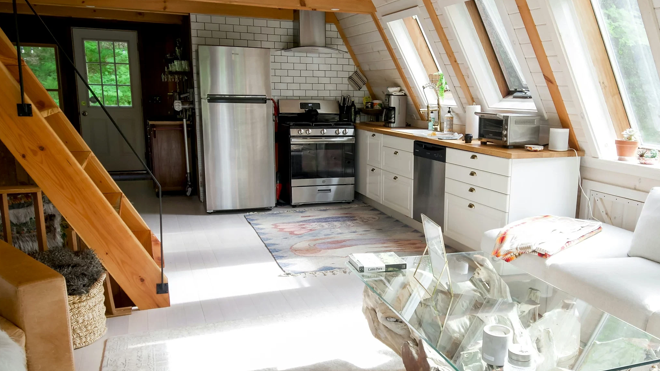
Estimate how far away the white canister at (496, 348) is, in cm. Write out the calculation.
Endpoints: (496, 324), (496, 366)
Real size ≈ 13.2 cm
Size in the image = 366 − 324 = 42 px
Focal length ≈ 570 px
Depth = focal length × real size / size in the image = 570 × 13.2 / 42 = 179.1 cm
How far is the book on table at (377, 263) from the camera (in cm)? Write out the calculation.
Endpoints: (350, 263), (404, 261)
Real size ≈ 26.2 cm
Size in the image = √((404 − 350)² + (263 − 261)²) = 54 px
Depth = focal length × real size / size in the image = 570 × 26.2 / 54 = 276.6 cm
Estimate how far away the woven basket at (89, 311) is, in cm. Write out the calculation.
Endpoints: (104, 273), (74, 348)
Real size ≈ 41.9 cm
Size in the image = √((104 − 74)² + (348 − 273)²) = 81 px
Depth = focal length × real size / size in the image = 570 × 41.9 / 81 = 294.9 cm
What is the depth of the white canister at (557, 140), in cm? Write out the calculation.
Endpoints: (559, 128), (559, 151)
Real size ≈ 17.0 cm
Size in the image = 151 − 128 = 23 px
Depth = focal length × real size / size in the image = 570 × 17.0 / 23 = 421.3 cm
